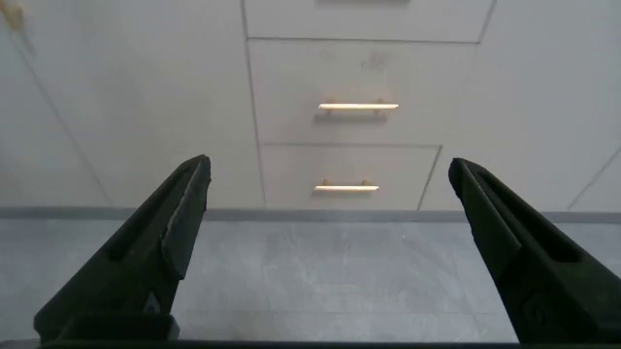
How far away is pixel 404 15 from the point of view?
548mm

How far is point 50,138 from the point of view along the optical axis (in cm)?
71.4

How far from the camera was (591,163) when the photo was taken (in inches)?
31.87

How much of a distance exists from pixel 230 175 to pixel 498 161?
679mm

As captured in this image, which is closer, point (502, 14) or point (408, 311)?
point (502, 14)

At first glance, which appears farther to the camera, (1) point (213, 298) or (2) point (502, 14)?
(1) point (213, 298)

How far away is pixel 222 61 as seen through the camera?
0.597 metres

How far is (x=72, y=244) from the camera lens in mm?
846

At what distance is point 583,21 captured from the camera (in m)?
0.562

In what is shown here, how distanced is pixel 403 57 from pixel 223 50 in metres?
0.337

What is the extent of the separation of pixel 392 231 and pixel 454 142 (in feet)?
0.995

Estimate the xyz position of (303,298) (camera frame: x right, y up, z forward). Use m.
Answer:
(-0.012, -0.302, 0.752)

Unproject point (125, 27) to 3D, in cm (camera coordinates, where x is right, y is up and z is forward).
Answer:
(-32.0, 25.3, 55.0)

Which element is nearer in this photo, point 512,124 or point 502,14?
point 502,14

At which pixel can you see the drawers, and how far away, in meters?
(290, 92), 0.644 meters

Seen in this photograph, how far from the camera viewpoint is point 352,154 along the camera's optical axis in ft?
2.505

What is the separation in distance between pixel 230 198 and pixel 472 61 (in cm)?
65.5

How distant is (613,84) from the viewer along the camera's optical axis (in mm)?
652
